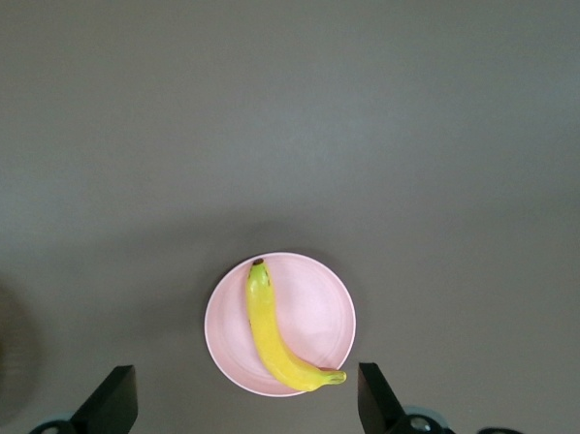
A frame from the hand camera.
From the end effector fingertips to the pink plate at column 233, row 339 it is 352 mm.
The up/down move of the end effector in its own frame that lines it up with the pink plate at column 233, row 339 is 121 mm down.
